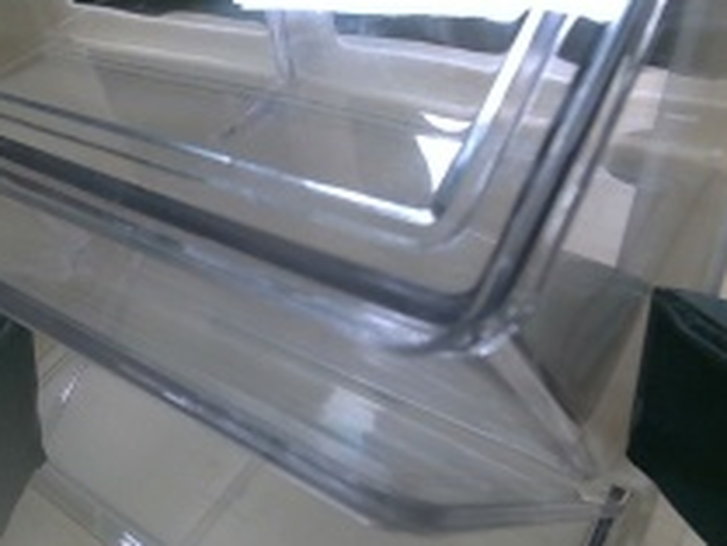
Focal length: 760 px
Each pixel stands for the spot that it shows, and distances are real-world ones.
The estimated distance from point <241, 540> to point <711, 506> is 20.4cm.
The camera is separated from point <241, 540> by 26.5cm.
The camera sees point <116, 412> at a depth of 31.4cm.
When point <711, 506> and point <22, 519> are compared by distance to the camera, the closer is point <711, 506>.
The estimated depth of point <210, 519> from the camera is 27.2cm.
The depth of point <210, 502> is 27.8cm.
